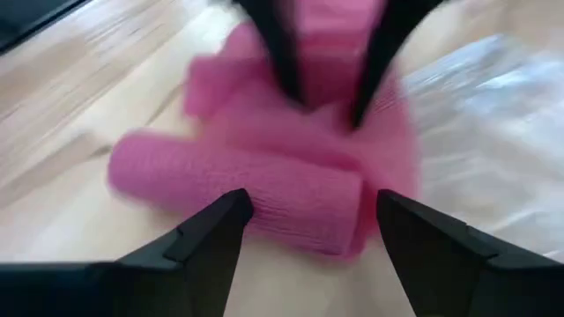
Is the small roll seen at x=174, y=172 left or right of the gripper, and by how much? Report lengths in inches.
Roughly 2.1in to the left.
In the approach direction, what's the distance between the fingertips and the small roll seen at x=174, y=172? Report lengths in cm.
I'd say 1.2cm.
